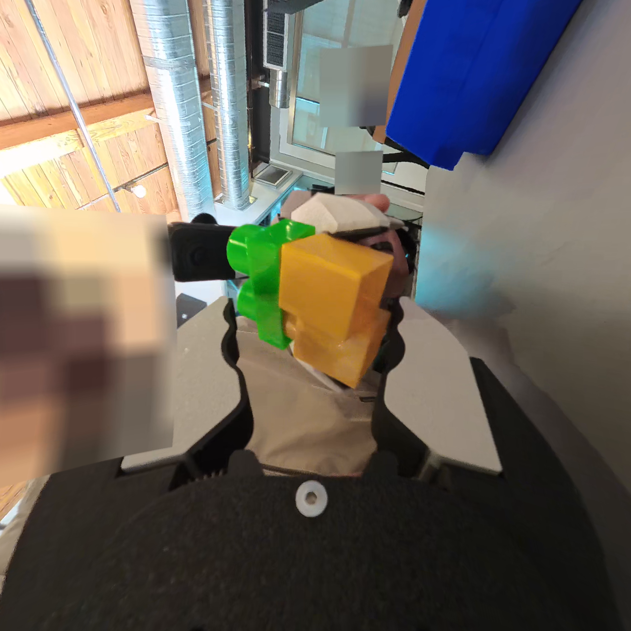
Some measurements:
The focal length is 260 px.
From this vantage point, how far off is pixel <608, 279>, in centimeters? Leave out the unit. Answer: 9.4
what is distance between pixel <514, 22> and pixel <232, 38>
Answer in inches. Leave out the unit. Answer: 141.5
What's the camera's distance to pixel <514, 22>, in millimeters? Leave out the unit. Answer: 194
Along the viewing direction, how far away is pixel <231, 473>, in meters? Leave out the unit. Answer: 0.056
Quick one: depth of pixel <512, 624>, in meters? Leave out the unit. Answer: 0.036
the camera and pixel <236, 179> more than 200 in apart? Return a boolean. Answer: False
